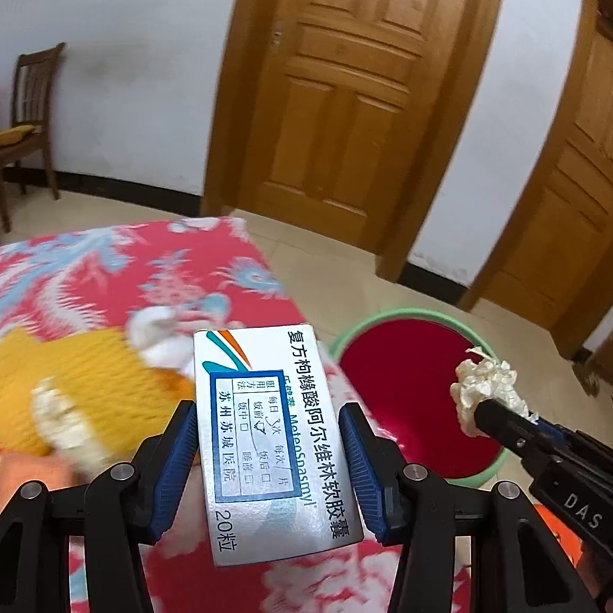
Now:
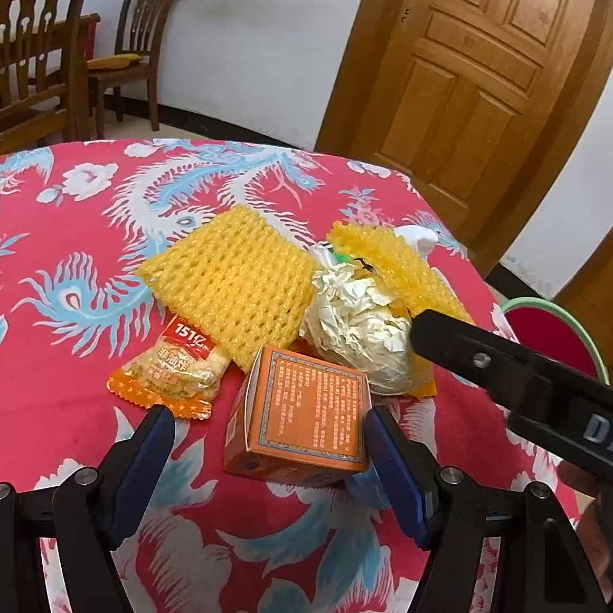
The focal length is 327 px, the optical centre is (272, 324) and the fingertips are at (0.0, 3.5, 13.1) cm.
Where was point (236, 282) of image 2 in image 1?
[8, 398]
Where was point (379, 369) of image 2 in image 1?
[79, 459]
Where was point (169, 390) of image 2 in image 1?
out of view
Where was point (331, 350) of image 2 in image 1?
[51, 445]
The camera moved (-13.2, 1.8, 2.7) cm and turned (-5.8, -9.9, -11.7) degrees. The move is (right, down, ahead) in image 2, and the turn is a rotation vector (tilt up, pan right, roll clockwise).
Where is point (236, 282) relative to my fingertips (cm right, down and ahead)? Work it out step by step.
Same point in image 1: (8, 398)
Lens distortion: too large to triangulate
Depth ≈ 16.5 cm
Right of the camera = (x - centre x) · depth / focal length = (236 - 272) · 16.5 / 327 = -1.8 cm
Down from the camera = (y - centre y) · depth / focal length = (282 - 324) · 16.5 / 327 = -2.1 cm
Offset = (right, down, depth) - fingertips = (-1.8, -2.1, 16.5) - (0.0, 3.5, 13.1) = (-1.8, -5.6, 3.4) cm
Is that point where the fingertips would close? no
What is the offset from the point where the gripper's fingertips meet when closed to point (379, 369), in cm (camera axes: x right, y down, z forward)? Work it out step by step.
Same point in image 1: (79, 459)
Lens distortion: too large to triangulate
Depth ≈ 13.3 cm
Right of the camera ≈ 4.6 cm
Down from the camera ≈ 1.9 cm
Offset = (right, down, depth) - fingertips = (4.6, 1.9, 13.3) - (0.0, 3.5, 13.1) = (4.6, -1.6, 0.2) cm
Is that point where the fingertips would close? maybe
